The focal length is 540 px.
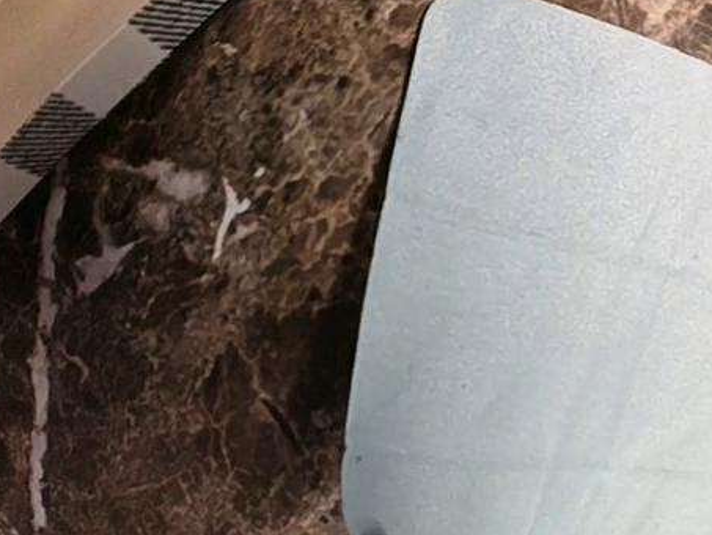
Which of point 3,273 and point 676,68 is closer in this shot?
point 676,68

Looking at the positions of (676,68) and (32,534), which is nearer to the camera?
(676,68)

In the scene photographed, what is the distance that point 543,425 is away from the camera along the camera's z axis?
0.117 meters

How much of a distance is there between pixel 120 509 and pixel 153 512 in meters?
0.011

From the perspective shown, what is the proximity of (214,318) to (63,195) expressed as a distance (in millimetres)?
49

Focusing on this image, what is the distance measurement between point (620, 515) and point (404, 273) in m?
0.087

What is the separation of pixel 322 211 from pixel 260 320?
2.8 centimetres

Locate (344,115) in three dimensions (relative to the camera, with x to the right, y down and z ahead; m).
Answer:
(-0.002, -0.032, 0.110)

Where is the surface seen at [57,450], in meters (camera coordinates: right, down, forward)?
(-0.085, 0.051, 0.131)

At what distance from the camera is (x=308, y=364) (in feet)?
0.393

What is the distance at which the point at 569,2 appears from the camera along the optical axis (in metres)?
0.102

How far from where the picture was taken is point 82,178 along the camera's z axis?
0.117 meters

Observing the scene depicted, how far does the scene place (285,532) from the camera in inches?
5.05

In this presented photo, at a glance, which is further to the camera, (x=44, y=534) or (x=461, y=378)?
(x=44, y=534)

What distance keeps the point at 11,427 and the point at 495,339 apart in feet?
0.446

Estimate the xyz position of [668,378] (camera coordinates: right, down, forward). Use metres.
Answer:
(0.075, 0.026, 0.113)

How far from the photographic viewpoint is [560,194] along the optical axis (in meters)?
0.109

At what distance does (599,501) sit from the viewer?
4.70 inches

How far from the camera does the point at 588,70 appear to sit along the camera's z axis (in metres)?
0.104

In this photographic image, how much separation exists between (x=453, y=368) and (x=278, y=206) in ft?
0.170

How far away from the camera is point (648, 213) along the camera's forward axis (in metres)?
0.107
